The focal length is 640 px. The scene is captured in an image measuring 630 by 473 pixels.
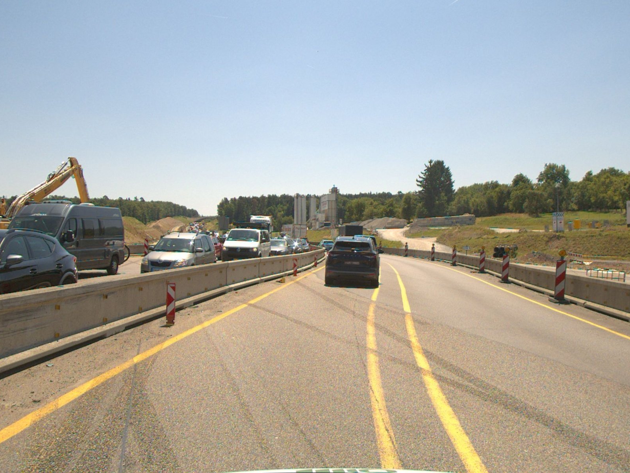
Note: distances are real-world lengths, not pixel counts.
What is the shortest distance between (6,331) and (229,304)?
25.5 ft

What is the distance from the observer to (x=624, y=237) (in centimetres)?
7695

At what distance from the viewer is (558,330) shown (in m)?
11.6

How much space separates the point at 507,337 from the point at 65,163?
45.6 meters

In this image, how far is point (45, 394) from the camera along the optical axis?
586 centimetres

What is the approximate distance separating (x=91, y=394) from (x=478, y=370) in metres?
4.34

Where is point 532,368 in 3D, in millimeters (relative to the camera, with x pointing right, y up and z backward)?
(2646, -1529, -7737)

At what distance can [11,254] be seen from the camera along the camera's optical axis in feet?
31.5

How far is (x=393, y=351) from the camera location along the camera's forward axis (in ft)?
28.8

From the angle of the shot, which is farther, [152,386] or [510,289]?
[510,289]

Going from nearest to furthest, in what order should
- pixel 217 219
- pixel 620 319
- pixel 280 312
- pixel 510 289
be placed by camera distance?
pixel 280 312 → pixel 620 319 → pixel 510 289 → pixel 217 219

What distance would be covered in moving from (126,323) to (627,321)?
10.2 metres

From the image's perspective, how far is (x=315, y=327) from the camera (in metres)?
10.9

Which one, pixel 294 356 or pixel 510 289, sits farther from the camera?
pixel 510 289

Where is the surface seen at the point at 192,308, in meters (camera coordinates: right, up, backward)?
(-2.57, -1.44, -13.34)

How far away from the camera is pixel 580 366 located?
8.00m

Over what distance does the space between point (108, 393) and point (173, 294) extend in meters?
4.75

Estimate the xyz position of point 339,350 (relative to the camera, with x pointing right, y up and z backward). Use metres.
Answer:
(0.33, -1.48, -8.65)

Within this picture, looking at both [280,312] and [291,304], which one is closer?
[280,312]

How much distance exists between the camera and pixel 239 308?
13539mm

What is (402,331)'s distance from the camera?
10.6 m

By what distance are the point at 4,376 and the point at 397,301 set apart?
10644mm

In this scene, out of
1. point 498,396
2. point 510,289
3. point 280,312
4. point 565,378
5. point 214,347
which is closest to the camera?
point 498,396
